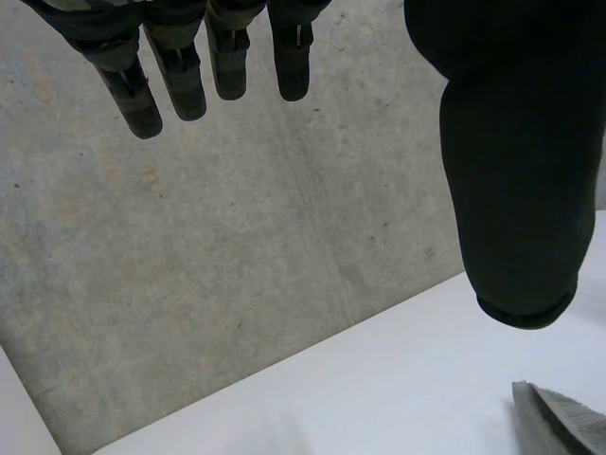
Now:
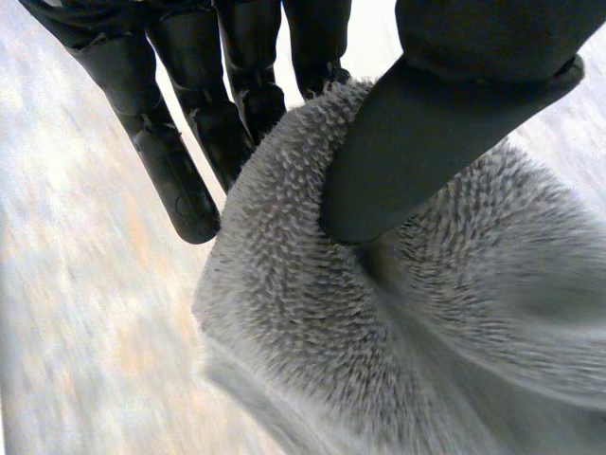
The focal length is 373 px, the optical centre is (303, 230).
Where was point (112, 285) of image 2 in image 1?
[31, 143]
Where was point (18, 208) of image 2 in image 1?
out of view
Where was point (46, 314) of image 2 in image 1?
out of view
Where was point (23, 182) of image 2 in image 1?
out of view
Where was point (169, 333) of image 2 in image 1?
[98, 184]
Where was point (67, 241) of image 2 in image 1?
out of view
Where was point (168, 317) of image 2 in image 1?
[95, 170]
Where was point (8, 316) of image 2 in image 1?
out of view
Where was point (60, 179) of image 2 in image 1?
out of view
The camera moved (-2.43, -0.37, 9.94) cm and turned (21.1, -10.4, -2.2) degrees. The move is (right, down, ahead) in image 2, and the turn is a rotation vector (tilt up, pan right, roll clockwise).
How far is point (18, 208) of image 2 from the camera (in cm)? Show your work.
In image 1: out of view, so can't triangulate
Depth ≈ 54.8 cm
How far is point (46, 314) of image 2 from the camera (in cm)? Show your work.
In image 1: out of view, so can't triangulate
Depth ≈ 52.6 cm
